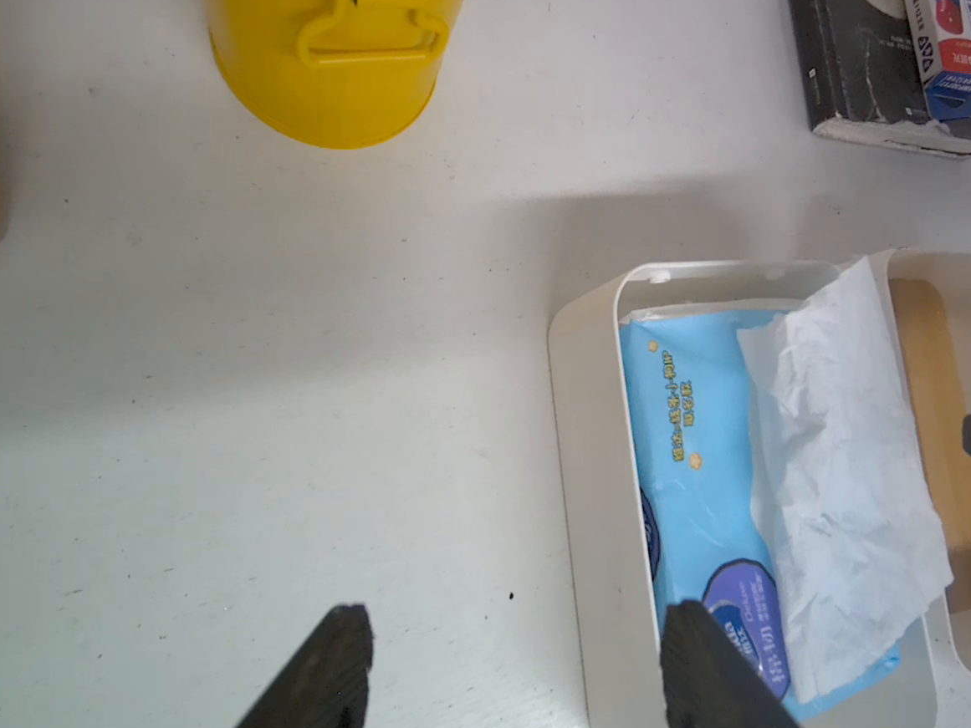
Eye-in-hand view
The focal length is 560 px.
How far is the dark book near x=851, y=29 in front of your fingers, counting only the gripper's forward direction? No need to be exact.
Approximately 32 cm.
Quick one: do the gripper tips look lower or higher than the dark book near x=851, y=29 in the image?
The gripper tips are lower in the image.
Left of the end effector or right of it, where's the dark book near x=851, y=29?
The dark book near x=851, y=29? right.
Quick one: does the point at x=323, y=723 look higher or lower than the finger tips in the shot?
The point at x=323, y=723 is lower in the shot.
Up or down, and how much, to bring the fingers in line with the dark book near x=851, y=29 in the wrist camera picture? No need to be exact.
It's 8 cm up.
